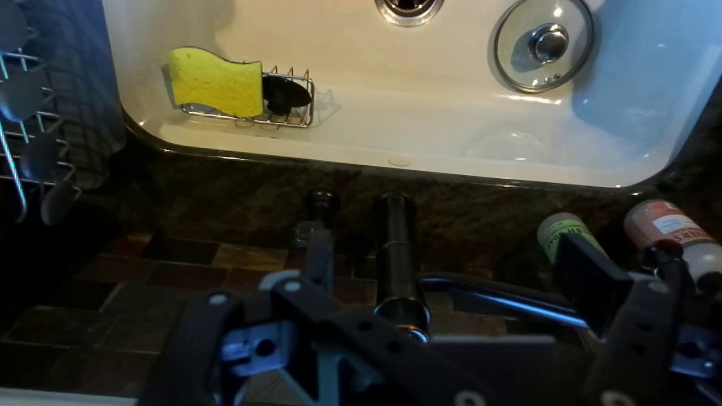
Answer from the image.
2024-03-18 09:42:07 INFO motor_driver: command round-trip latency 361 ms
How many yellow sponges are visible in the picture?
One sponge.
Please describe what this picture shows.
The picture shows a white kitchen sink seen from above, with items resting inside it, a dark faucet and bottles behind it, and parts of a dark gripper at the bottom edge.
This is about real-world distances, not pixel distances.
What's the straight distance from the spot at column 233, row 234 over to the spot at column 149, row 312?
A straight line from the spot at column 233, row 234 to the spot at column 149, row 312 would be 150 mm long.
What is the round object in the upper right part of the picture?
It is a glass lid with a metal knob.
From the camera, how far is the lid at column 544, row 45?
The lid at column 544, row 45 appears at a camera distance of 644 mm.
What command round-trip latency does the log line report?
The log line reports a command round-trip latency of 361 ms.
I'd like the distance from the camera to the spot at column 473, row 163.
Along the camera's viewing axis, the spot at column 473, row 163 is 580 mm out.
